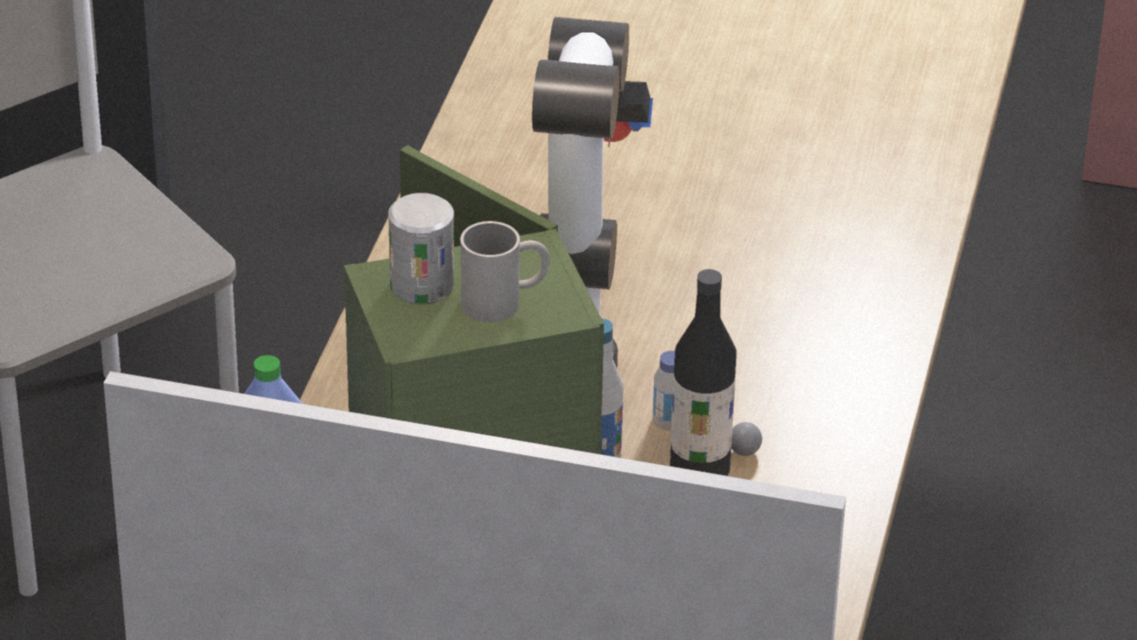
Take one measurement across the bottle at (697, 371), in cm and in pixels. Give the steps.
True span ~ 7.4 cm
Opposite edges: (674, 370), (734, 373)
Span in pixels = sqrt((734 - 674)**2 + (373 - 370)**2) = 60 px
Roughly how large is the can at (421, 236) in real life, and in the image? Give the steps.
True span ~ 12.7 cm
Opposite edges: (421, 193), (421, 304)
Span in pixels = 304 - 193 = 111 px
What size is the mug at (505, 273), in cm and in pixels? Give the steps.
True span ~ 10.8 cm
Opposite edges: (505, 224), (505, 319)
Span in pixels = 319 - 224 = 95 px
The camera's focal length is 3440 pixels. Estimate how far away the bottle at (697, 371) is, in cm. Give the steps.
Depth = focal length * true span / span in pixels = 3440 * 7.4 / 60 = 424.3 cm
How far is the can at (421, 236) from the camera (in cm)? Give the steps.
Depth = focal length * true span / span in pixels = 3440 * 12.7 / 111 = 393.6 cm
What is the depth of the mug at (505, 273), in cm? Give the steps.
Depth = focal length * true span / span in pixels = 3440 * 10.8 / 95 = 391.1 cm
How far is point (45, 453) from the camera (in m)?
5.580
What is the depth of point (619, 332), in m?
4.528
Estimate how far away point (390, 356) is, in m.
3.867
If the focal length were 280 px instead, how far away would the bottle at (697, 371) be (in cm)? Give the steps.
Depth = focal length * true span / span in pixels = 280 * 7.4 / 60 = 34.5 cm
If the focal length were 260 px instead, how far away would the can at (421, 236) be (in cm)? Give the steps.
Depth = focal length * true span / span in pixels = 260 * 12.7 / 111 = 29.7 cm
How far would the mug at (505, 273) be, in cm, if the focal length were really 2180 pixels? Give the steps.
Depth = focal length * true span / span in pixels = 2180 * 10.8 / 95 = 247.8 cm
